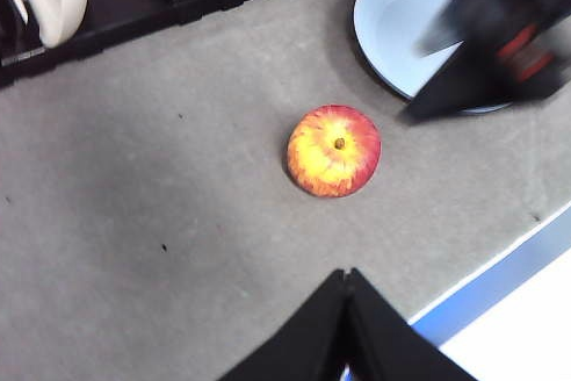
The vertical direction in the picture that takes the blue plate near (x=412, y=16) to the apple is down.
To reach the horizontal middle of the picture, the blue plate near (x=412, y=16) must slide left.
